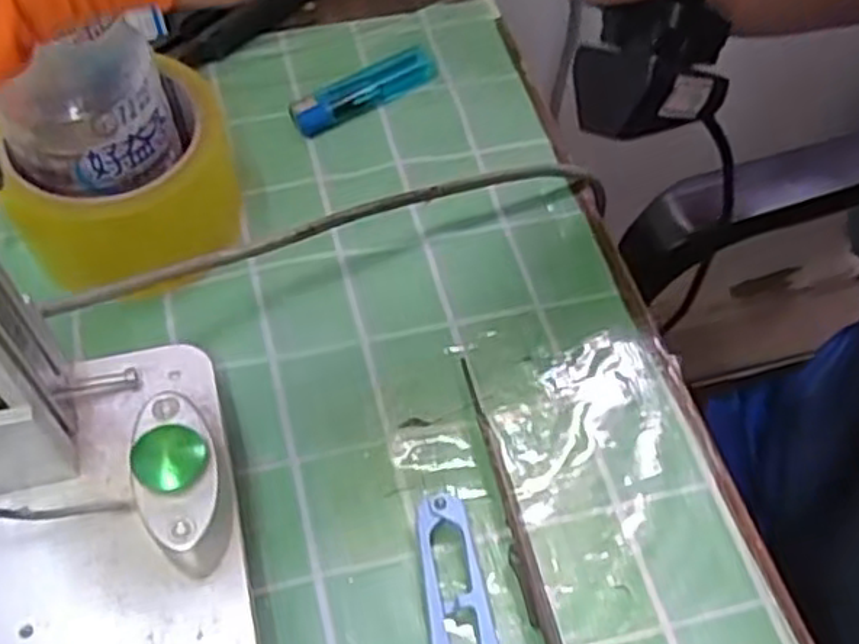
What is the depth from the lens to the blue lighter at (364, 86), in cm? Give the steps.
Edge pixels: (294, 123), (433, 57)
Real size across the line of sight ~ 7.6 cm
Size in pixels = sqrt((433 - 294)**2 + (123 - 57)**2) = 154 px
Focal length ~ 850 px
Distance = focal length * real size / size in pixels = 850 * 7.6 / 154 = 41.9 cm
